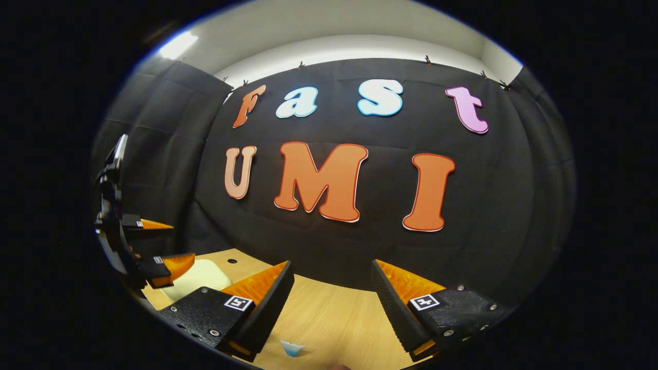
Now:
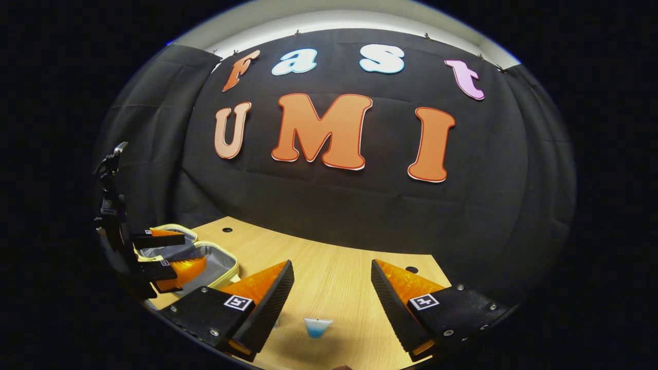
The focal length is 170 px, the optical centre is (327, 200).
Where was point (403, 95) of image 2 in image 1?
[400, 141]
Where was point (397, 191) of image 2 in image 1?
[391, 242]
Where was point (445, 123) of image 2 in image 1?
[444, 168]
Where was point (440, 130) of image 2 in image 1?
[439, 177]
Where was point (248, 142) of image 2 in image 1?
[253, 186]
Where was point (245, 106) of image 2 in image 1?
[251, 150]
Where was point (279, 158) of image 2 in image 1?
[281, 206]
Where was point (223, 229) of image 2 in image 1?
[228, 260]
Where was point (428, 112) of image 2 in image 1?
[426, 159]
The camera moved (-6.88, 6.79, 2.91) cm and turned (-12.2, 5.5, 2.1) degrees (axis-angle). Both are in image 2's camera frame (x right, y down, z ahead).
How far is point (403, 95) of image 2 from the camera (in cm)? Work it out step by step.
Match in image 1: (400, 141)
Lens distortion: too large to triangulate
Depth by eye: about 42.6 cm
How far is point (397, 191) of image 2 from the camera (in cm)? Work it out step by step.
Match in image 1: (391, 242)
Lens distortion: too large to triangulate
Depth by eye: about 53.6 cm
